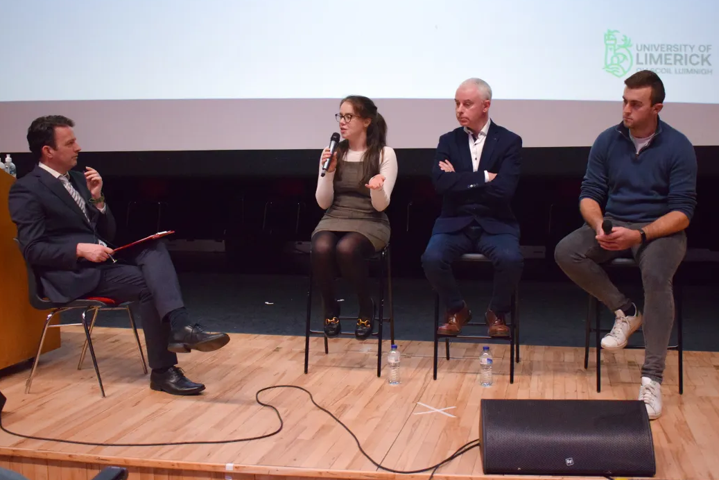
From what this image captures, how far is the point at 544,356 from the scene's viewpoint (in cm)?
316

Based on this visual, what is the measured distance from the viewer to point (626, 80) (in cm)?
254

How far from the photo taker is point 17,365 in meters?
3.03

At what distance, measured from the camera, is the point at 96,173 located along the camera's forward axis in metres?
2.75

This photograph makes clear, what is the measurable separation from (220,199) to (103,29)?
2008mm

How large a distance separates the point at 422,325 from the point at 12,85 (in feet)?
8.75

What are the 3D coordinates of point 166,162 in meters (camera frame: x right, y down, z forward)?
(-1.32, -0.53, 4.80)

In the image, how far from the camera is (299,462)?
6.52 feet

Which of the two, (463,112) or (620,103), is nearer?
(463,112)

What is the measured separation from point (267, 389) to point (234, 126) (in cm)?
168

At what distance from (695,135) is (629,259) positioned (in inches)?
50.2

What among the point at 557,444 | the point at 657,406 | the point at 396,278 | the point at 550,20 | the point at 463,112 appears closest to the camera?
the point at 557,444

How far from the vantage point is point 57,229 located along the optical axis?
2683mm

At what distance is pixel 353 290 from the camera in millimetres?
4853

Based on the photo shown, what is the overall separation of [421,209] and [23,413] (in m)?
3.37

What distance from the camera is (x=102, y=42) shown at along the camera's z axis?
3878mm

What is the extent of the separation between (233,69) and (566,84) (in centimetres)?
175

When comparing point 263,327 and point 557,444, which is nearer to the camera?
point 557,444

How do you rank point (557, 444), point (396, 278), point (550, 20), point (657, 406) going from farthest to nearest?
point (396, 278) → point (550, 20) → point (657, 406) → point (557, 444)

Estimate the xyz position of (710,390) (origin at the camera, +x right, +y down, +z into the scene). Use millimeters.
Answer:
(1318, 566, 2627)

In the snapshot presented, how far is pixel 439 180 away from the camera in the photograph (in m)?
2.86

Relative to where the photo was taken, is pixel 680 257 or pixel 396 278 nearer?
pixel 680 257

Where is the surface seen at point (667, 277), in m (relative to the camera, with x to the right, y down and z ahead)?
(1.07, 0.13, 2.43)
